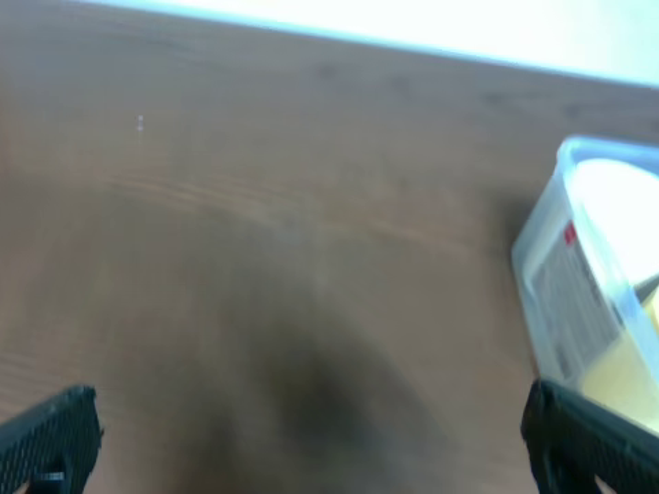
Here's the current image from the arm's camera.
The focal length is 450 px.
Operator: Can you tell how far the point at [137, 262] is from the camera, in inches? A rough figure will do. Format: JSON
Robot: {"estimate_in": 12}
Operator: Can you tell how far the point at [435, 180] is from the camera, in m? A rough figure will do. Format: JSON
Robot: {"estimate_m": 0.40}
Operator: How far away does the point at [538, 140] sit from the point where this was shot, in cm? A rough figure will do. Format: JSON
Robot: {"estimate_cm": 46}
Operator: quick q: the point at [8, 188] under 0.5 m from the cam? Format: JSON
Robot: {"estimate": true}
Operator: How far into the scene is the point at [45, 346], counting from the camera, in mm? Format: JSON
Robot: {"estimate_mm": 249}
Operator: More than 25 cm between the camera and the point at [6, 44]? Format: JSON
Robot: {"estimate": true}
